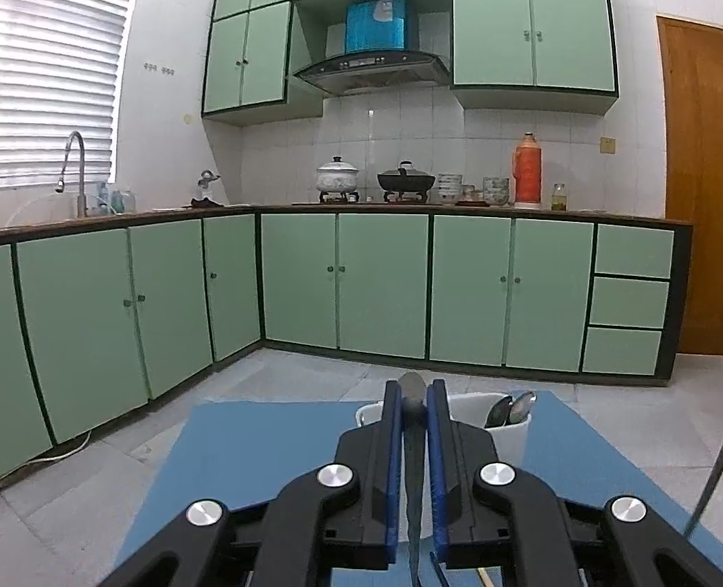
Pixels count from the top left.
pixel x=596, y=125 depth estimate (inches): 75.7
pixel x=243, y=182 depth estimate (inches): 111.1
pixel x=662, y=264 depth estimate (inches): 58.7
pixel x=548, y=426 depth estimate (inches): 21.1
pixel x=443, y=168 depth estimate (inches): 90.3
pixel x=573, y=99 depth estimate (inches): 67.5
